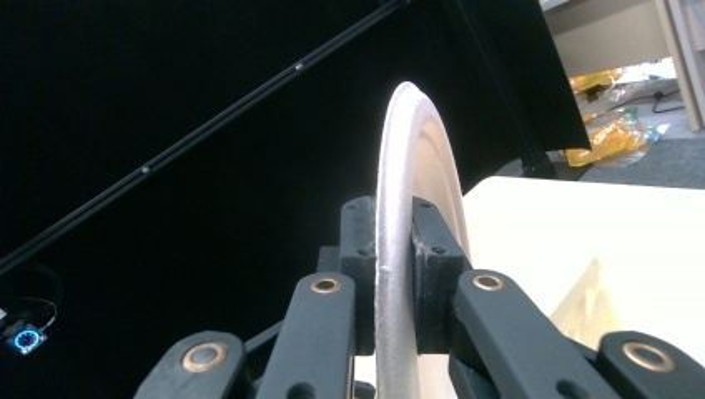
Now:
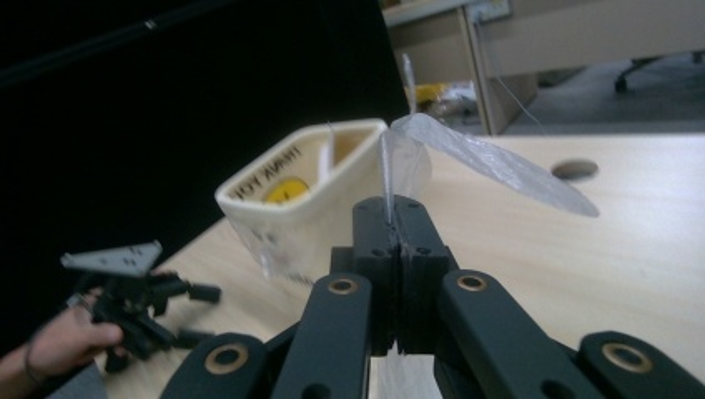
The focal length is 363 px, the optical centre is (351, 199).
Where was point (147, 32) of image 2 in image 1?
[295, 74]
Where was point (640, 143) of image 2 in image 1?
out of view
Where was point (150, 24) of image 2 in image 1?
[298, 65]
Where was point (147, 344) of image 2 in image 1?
out of view
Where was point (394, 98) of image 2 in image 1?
[555, 97]
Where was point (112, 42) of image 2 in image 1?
[268, 89]
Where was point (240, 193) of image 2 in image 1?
hidden
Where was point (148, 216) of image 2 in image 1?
[304, 243]
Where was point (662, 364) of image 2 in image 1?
on the gripper
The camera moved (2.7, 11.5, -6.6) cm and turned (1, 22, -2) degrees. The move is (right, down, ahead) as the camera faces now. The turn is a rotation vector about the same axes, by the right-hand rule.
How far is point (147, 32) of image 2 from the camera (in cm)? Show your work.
Match in image 1: (295, 74)
Lens distortion: small
Without the rotation = (295, 74) rotated by (-1, -22, 2) degrees = (141, 59)
Shift in y = 59 - 32 = 27 px
Pixels from centre = 59 - 199 = -140 px
Depth = (focal length * move down - pixels from centre * move ahead) / shift = (363 * 11.5 - (-140) * (-6.6)) / 27 = (4174.5 - 924) / 27 = 3250.5 / 27 = 120.4 cm
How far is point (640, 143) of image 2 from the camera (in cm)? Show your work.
Match in image 1: out of view, so can't triangulate
Depth by eye: about 43.0 cm
